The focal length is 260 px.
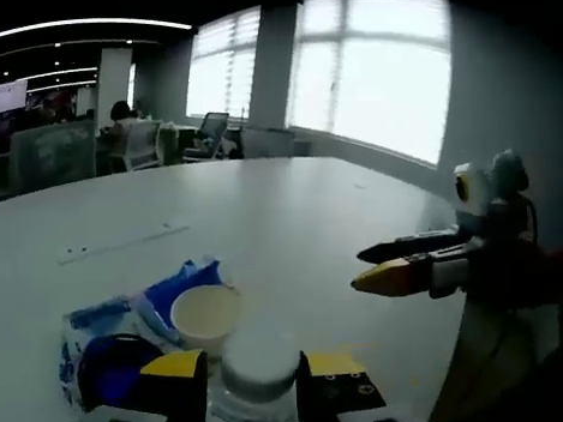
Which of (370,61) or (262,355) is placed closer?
(262,355)

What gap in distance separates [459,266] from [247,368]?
18.2 cm

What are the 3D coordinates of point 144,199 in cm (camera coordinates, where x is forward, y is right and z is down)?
(63.5, -37.7, -3.7)

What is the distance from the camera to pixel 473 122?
1400mm

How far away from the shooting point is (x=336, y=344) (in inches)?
11.49

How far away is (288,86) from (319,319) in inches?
109.57

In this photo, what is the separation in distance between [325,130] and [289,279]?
92.18 inches

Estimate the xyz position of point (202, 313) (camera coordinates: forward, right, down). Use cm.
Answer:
(24.0, -8.1, 10.5)

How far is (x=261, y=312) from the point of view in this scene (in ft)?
1.090

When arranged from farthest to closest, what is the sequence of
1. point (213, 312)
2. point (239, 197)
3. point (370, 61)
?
1. point (370, 61)
2. point (239, 197)
3. point (213, 312)

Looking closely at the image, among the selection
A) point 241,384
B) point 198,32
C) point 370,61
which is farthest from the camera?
point 198,32

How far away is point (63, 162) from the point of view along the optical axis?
785mm

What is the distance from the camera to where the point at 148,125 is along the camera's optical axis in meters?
2.151

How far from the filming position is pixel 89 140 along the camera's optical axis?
0.849 meters

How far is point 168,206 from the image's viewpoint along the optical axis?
60.6cm

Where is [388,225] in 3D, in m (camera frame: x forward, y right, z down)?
(0.651, 0.290, 0.037)

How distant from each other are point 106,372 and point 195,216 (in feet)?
1.363

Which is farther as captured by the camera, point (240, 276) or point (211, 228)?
point (211, 228)

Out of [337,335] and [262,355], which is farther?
[337,335]

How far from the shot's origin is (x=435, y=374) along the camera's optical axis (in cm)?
24.1

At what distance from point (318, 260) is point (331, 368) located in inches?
15.28

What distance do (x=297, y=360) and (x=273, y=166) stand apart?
1.015 m

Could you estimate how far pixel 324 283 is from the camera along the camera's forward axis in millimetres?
404
